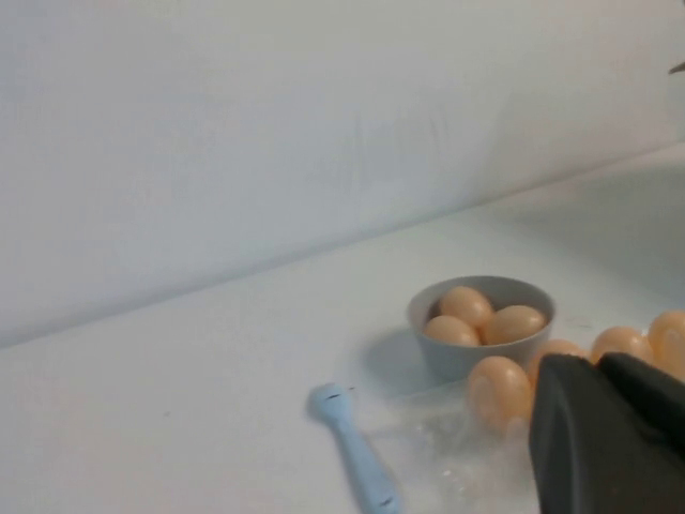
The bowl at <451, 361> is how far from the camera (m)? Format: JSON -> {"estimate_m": 0.525}
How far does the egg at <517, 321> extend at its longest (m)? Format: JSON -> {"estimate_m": 0.050}
